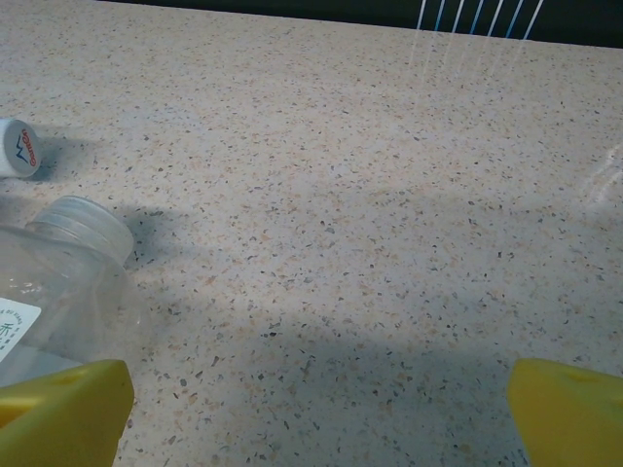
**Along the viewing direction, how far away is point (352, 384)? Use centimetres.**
16 cm

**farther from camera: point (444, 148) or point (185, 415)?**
point (444, 148)

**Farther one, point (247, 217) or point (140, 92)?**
point (140, 92)

